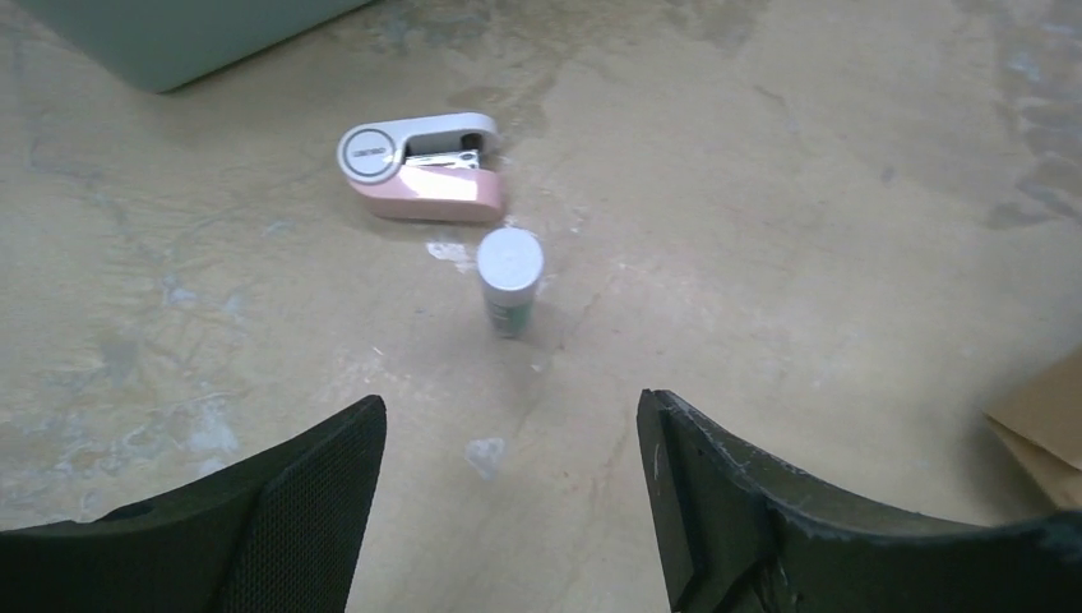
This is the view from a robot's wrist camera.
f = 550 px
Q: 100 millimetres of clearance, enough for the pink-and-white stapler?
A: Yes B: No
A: A
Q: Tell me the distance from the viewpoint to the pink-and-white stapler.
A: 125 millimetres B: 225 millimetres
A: B
